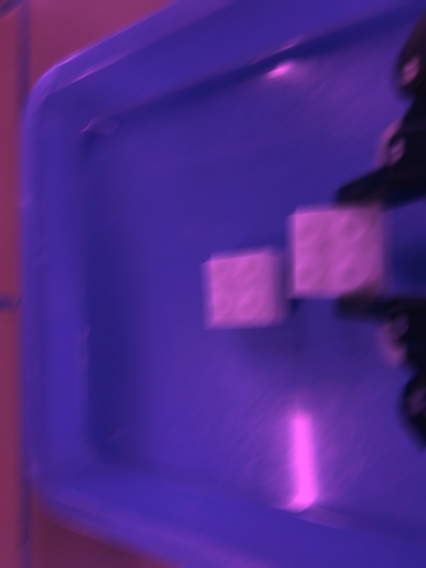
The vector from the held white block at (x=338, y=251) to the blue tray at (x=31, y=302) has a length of 19.2 cm.
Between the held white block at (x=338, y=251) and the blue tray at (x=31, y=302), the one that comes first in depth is the held white block.
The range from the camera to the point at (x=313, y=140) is 18.9 cm.
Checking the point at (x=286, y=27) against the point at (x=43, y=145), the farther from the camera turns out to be the point at (x=43, y=145).
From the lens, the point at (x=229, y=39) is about 19.7 cm away.
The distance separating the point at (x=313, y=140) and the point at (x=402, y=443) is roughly 13.5 cm.
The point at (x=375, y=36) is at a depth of 17.5 cm.
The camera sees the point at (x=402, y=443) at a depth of 16.7 cm.
